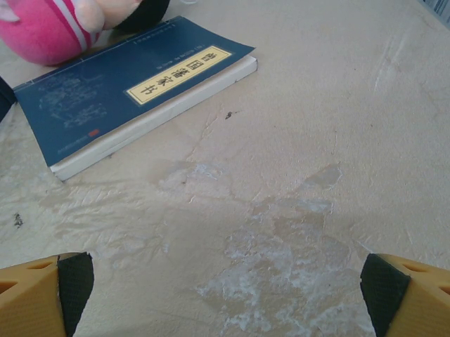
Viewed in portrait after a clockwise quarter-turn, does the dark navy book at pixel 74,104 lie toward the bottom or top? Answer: top
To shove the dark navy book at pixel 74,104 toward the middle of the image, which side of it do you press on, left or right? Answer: left
